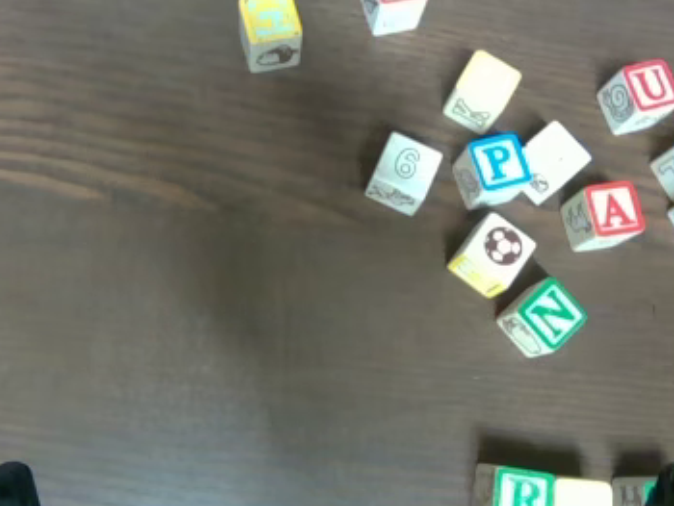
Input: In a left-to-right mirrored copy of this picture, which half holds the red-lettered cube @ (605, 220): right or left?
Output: left
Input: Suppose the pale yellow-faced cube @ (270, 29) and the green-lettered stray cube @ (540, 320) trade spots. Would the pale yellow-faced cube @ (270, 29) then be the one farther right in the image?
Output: yes
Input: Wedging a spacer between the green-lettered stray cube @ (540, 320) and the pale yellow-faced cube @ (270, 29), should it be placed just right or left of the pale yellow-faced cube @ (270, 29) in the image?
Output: right
